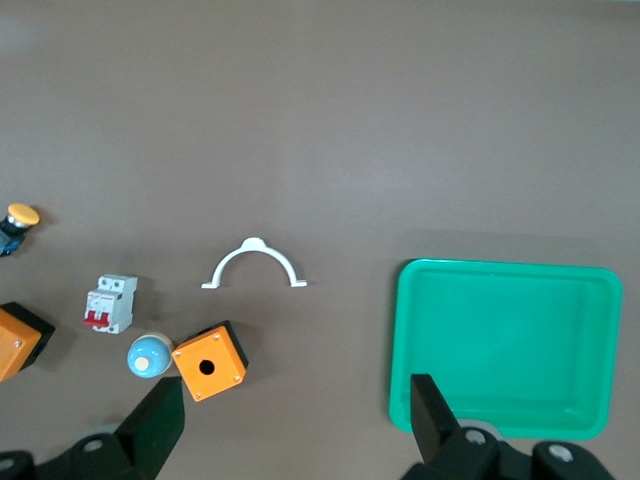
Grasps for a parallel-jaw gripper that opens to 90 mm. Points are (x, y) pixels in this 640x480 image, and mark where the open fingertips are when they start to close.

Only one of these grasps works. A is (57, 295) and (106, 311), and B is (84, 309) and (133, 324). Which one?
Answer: B

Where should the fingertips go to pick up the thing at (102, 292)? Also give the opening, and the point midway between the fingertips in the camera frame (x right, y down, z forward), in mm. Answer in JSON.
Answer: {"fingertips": [[95, 331], [109, 272]], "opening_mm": 87, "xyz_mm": [-309, 86, 540]}

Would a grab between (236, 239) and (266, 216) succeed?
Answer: No

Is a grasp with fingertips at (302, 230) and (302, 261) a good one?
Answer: No

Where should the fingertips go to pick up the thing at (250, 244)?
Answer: [[254, 231], [255, 256]]

